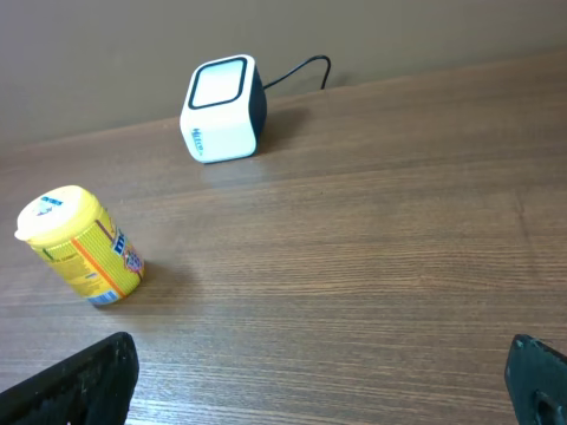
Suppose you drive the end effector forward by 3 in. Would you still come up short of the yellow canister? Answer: yes
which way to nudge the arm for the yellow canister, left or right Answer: left
